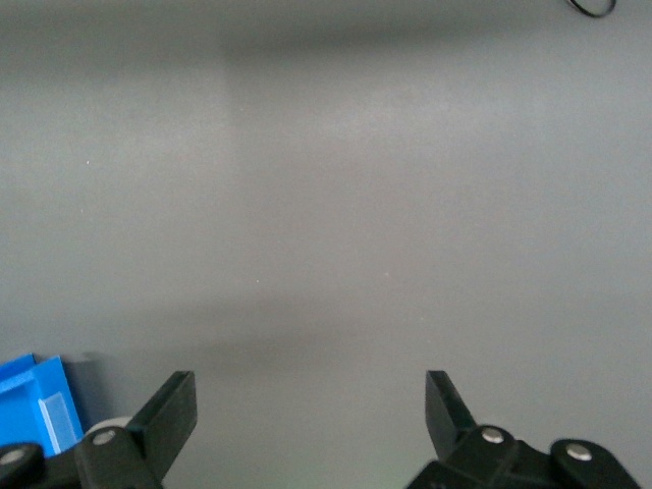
Is the point at (362,446) nearer the camera than the point at (579,123), or is it the reverse?
The point at (579,123)
How far is the point at (387,77) from me, looking through this camera? [millimeters]
About 536 millimeters
Which is at less depth: the point at (86,32) or the point at (200,424)?
The point at (86,32)
Could you estimate how far the point at (76,423) is from the camera? [millimeters]
About 595 millimeters
What depth does the camera see the point at (494,278) at? [millimeters]
About 583 millimeters
